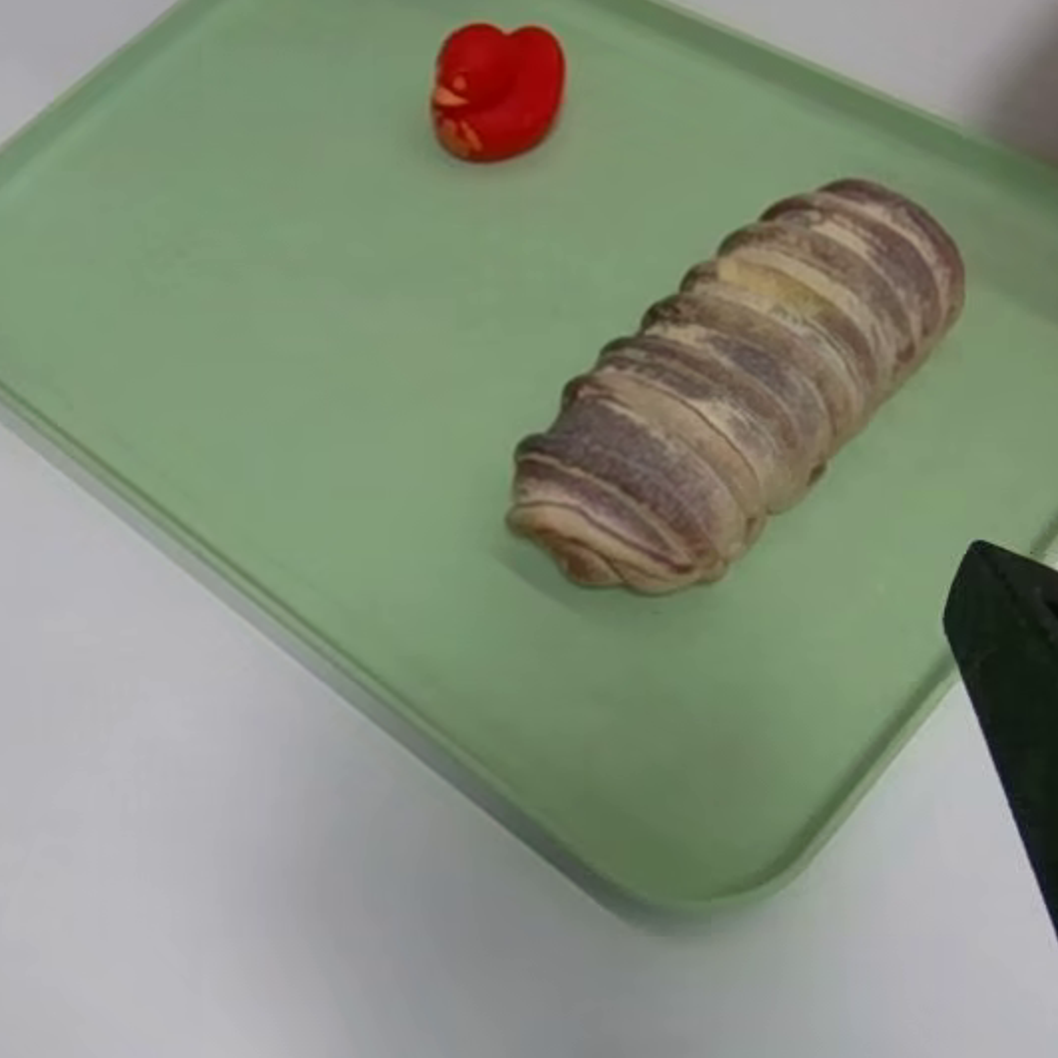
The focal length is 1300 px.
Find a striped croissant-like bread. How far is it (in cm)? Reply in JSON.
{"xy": [704, 421], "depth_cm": 34.1}
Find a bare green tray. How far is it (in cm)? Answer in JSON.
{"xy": [279, 307], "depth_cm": 44.0}
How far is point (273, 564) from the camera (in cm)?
39.4
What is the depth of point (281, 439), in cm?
41.4
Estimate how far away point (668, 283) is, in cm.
41.5
